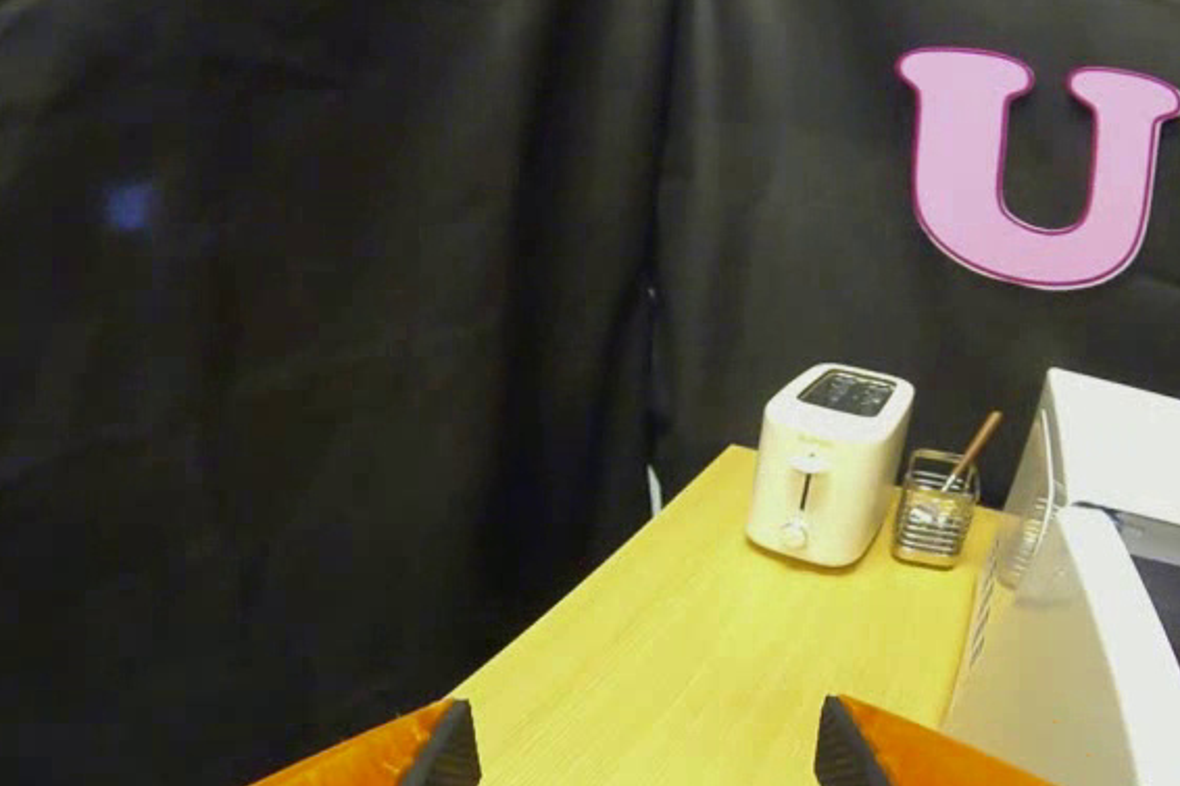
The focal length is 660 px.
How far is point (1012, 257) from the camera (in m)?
0.647
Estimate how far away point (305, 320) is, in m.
0.462
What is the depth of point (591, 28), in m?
0.644
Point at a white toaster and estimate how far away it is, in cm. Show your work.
Location: (828, 465)
Edge pixels: (760, 450), (892, 479)
Size in pixels = sqrt((892 - 760)**2 + (479 - 450)**2) = 135 px
Actual size ~ 12.6 cm
Depth = focal length * actual size / size in pixels = 660 * 12.6 / 135 = 61.6 cm
